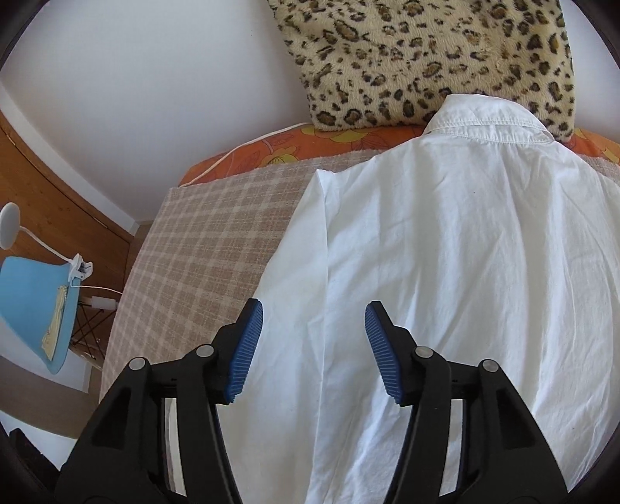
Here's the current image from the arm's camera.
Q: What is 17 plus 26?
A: 43
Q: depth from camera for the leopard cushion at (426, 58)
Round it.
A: 18 centimeters, roughly.
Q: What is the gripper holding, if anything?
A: The gripper isn't holding anything.
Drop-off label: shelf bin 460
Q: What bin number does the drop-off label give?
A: The label gives bin number 460.
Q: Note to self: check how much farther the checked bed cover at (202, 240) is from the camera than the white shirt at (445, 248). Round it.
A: by 14 centimeters
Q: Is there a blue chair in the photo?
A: Yes, on the left.
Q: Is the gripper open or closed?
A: It's open.
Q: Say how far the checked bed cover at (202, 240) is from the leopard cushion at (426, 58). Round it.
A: Just about 34 centimeters.
